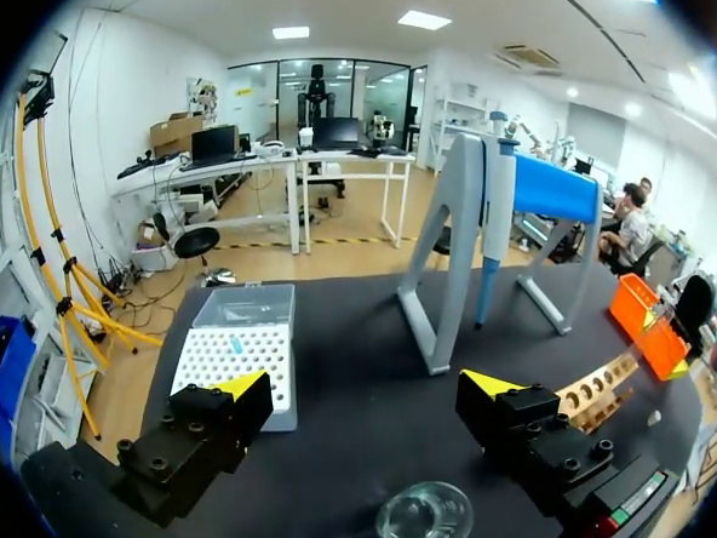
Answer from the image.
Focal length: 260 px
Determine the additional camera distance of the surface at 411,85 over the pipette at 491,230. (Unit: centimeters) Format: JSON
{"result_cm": 430}
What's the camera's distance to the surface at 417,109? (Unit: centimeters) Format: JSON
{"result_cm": 486}
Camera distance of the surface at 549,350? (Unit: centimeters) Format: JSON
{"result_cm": 33}
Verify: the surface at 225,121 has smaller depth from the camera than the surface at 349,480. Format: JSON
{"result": false}
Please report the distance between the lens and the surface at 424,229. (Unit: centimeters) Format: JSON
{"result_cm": 32}
